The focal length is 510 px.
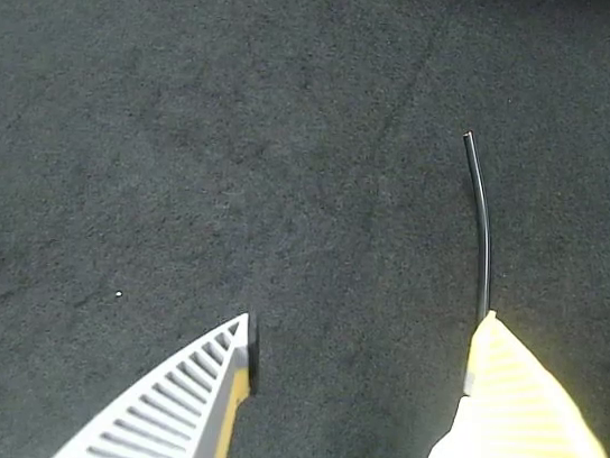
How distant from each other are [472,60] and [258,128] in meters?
0.129

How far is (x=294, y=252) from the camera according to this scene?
23.1 centimetres

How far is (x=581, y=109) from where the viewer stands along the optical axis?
28.4cm

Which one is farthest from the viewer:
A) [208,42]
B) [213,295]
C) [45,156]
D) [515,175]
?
[208,42]

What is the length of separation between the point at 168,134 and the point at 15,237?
0.279 feet

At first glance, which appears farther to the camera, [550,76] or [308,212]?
[550,76]

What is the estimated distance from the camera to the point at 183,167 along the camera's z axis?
245 mm

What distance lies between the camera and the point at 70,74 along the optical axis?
0.861 feet

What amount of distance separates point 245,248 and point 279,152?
5.5 cm

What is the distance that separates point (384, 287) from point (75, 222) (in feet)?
0.465

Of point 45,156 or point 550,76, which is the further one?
point 550,76

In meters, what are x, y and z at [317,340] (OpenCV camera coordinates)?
(0.005, 0.047, 0.214)

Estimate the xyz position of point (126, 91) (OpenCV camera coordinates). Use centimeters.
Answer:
(-9.2, -7.1, 26.1)

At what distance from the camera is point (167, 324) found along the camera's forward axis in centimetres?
21.1

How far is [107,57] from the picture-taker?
0.270m

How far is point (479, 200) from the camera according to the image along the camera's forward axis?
0.826 ft

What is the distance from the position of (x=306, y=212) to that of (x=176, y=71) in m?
0.107

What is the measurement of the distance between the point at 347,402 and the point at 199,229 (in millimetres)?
99

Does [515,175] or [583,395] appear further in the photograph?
[515,175]

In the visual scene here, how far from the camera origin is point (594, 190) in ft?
0.857

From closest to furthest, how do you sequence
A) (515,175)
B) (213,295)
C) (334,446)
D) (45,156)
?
(334,446)
(213,295)
(45,156)
(515,175)

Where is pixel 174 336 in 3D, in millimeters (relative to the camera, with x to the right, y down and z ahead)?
(-54, 44, 209)

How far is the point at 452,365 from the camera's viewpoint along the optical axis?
21.5 cm
